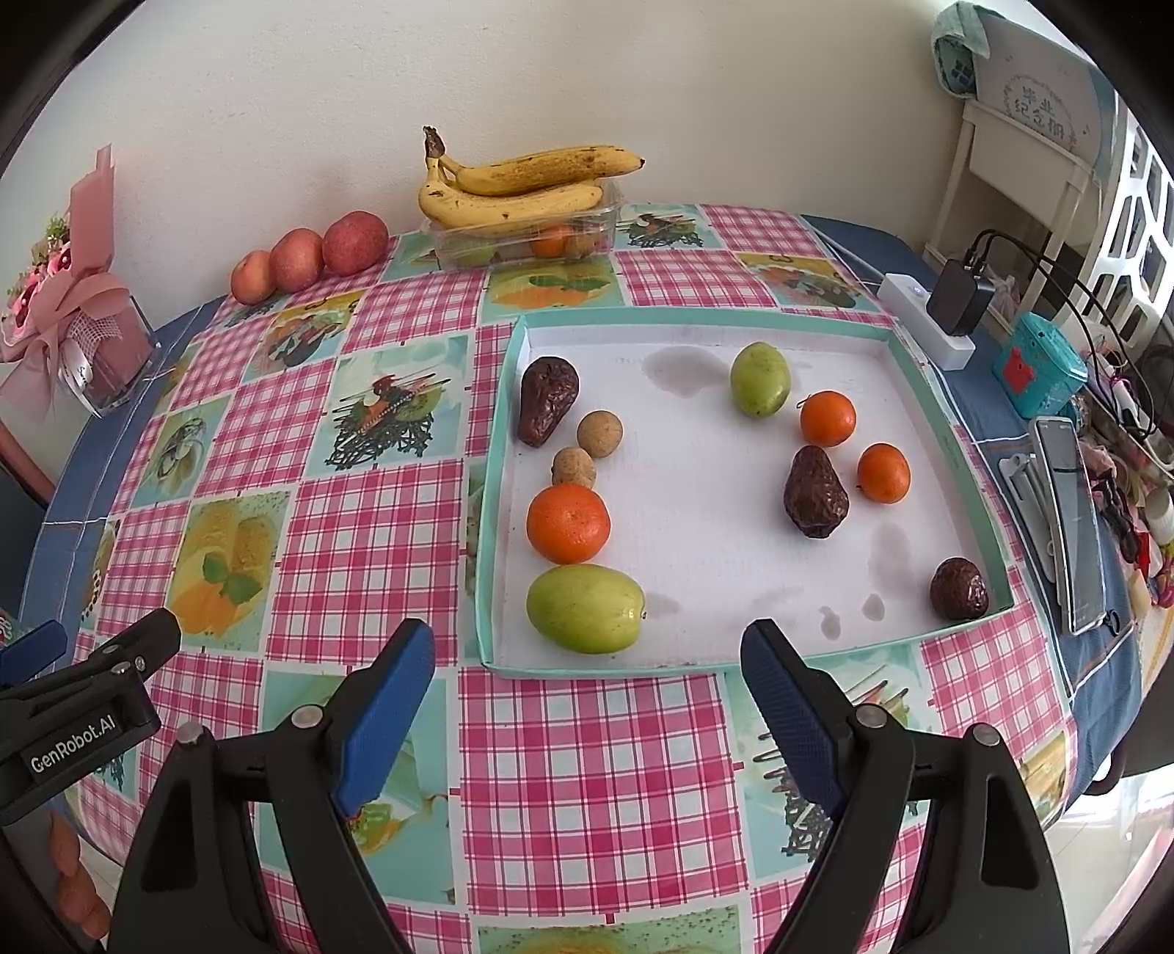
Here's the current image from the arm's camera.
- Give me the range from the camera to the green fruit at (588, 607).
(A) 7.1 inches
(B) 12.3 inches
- (A) 7.1 inches
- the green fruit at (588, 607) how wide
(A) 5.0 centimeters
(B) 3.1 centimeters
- (A) 5.0 centimeters
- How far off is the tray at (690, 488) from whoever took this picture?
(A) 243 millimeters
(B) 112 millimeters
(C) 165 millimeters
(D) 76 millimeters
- (A) 243 millimeters
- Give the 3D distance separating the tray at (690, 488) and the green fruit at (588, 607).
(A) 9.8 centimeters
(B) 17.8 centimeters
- (A) 9.8 centimeters
